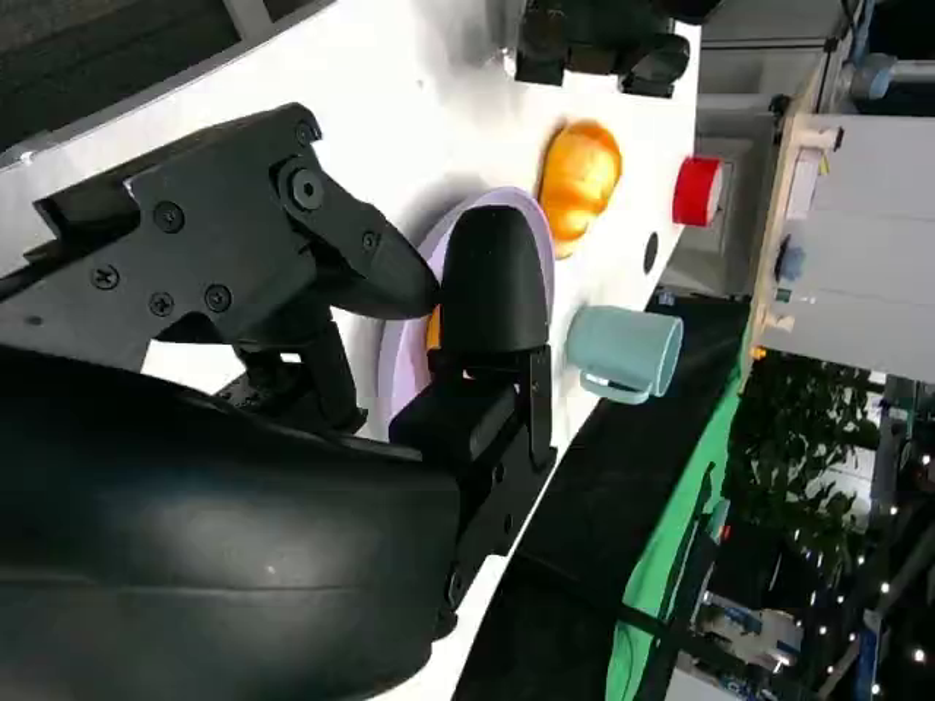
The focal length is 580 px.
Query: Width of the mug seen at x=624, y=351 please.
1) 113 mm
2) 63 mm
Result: 1) 113 mm
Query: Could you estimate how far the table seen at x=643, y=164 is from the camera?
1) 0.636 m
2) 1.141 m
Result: 1) 0.636 m
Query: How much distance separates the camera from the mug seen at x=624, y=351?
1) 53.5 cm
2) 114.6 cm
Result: 1) 53.5 cm
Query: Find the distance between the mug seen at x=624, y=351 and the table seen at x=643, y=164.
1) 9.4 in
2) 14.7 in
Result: 1) 9.4 in
